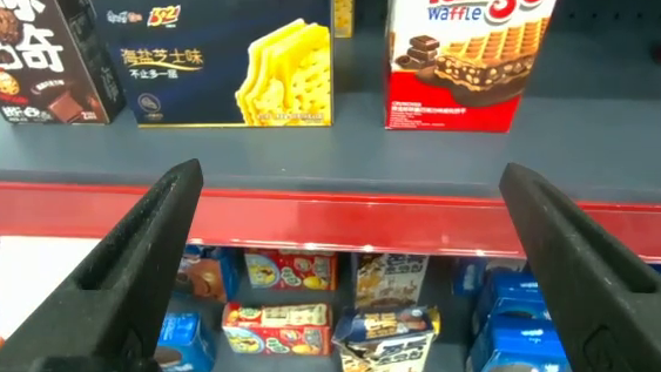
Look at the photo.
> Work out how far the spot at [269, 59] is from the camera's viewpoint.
It's about 22.8 cm away.
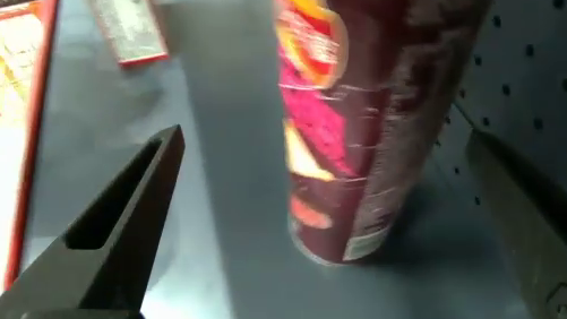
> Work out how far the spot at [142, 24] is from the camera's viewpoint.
It's about 32.4 cm away.
